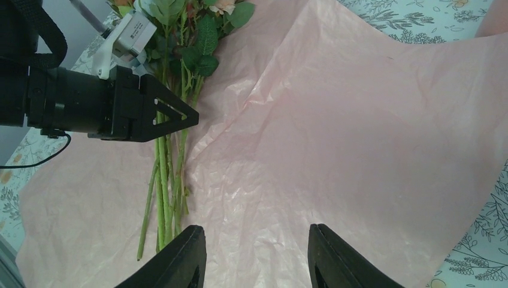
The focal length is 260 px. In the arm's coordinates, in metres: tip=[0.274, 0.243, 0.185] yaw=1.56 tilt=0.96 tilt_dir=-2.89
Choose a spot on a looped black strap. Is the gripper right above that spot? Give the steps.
Looped black strap: at (45, 61)
Spot straight below the gripper: (328, 262)
Error right in the image ≈ -0.172 m
Error up in the image ≈ 0.136 m
Image right, in the arm's axes = (cos(yaw), sin(yaw)) = (cos(1.56), sin(1.56)) = (0.011, 1.000)
Image up, in the arm's axes = (-sin(yaw), cos(yaw)) = (-1.000, 0.011)
Move = error right · image right + error up · image up = -0.172 · (0.011, 1.000) + 0.136 · (-1.000, 0.011) = (-0.138, -0.171) m
Goal = tip + move = (0.274, 0.243) + (-0.138, -0.171) = (0.136, 0.072) m
Distance to move = √((-0.138)² + (-0.171)²) = 0.220 m
Lined up (within 0.02 m)? 0.220 ≥ 0.02, so no
